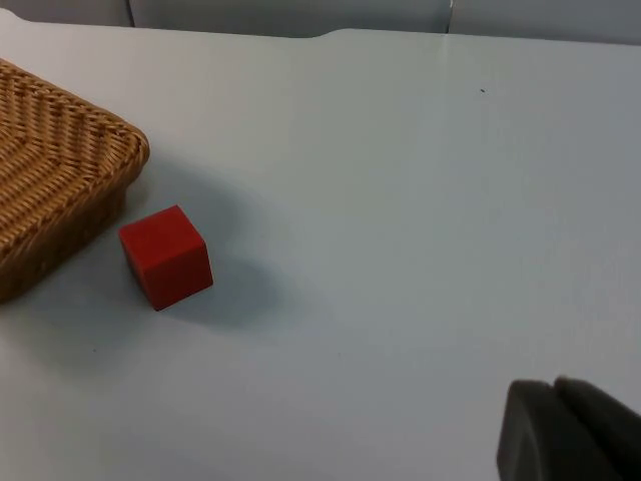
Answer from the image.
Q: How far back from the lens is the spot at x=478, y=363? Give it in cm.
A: 44.2
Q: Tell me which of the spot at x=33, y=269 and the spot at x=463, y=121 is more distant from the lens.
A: spot at x=463, y=121
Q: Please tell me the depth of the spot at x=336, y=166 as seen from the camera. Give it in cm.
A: 58.3
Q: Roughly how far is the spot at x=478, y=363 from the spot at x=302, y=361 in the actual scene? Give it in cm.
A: 12.6
